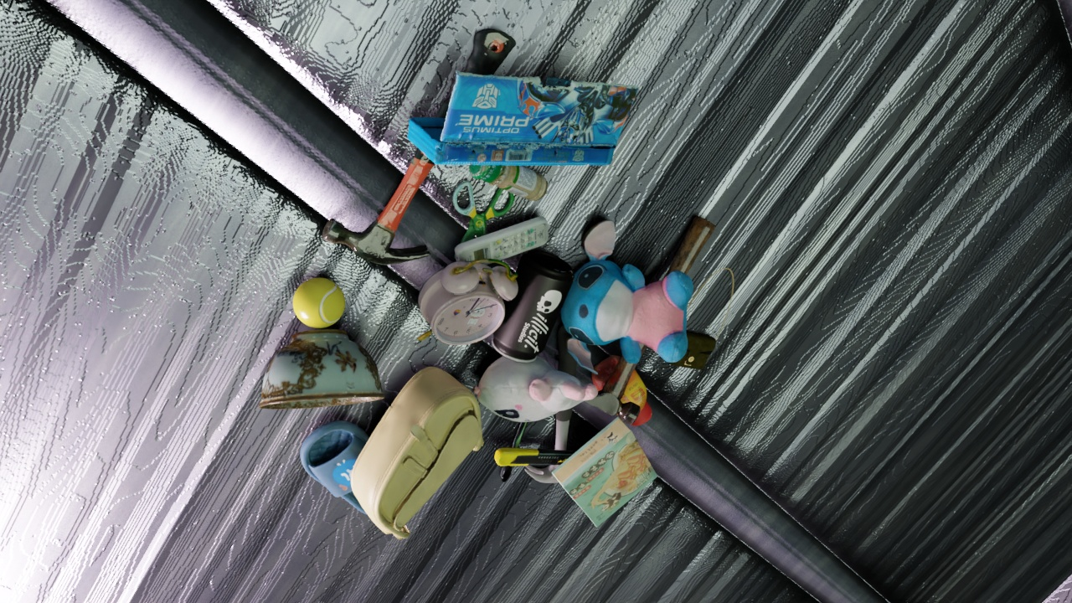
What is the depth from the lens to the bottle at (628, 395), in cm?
125.2
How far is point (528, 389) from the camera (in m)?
1.077
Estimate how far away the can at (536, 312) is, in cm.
109.1
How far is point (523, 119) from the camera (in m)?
0.849
